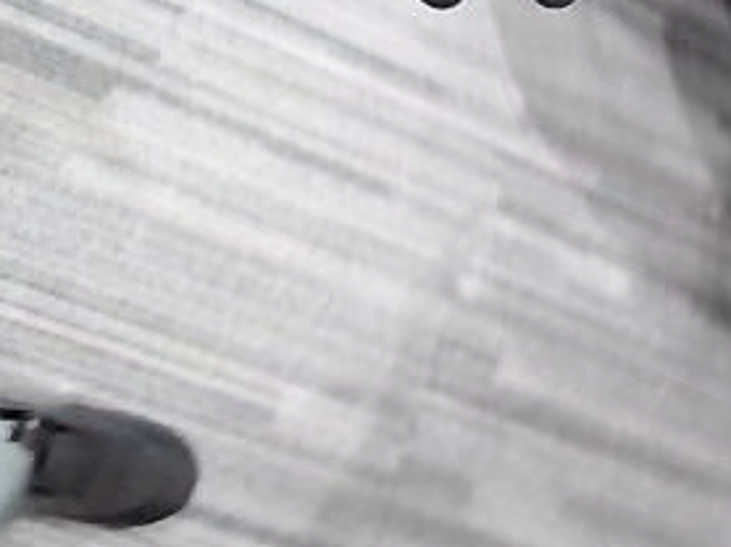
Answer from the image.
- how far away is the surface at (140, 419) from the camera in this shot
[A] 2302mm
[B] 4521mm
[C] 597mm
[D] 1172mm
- C
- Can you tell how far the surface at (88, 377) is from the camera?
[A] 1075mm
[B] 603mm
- B
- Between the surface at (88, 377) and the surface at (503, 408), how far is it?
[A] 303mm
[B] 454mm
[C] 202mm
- A
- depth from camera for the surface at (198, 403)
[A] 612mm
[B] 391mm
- A
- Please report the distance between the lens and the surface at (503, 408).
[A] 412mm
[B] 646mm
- B
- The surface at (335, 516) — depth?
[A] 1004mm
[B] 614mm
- B
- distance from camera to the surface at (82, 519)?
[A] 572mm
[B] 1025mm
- A
